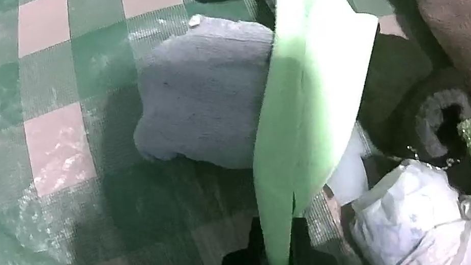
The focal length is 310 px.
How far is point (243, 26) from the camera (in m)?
0.094
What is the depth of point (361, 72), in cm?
11.7
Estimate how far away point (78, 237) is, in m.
0.106
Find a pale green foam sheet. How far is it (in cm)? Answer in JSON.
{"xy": [323, 44], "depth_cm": 10.9}
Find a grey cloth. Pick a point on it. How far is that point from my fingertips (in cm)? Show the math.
Where the fingertips would meet: at (274, 226), depth ≈ 13.1 cm
Grey cloth: at (202, 83), depth ≈ 9.1 cm
Forward = object depth − fingertip depth = 9.1 − 13.1 = -4.0 cm
Right of the fingertips ≈ -2.2 cm
Down from the fingertips ≈ -5.4 cm
Distance = √(forward² + right² + down²) = √((-4.0)² + (-2.2)² + (-5.4)²) = 7.1 cm
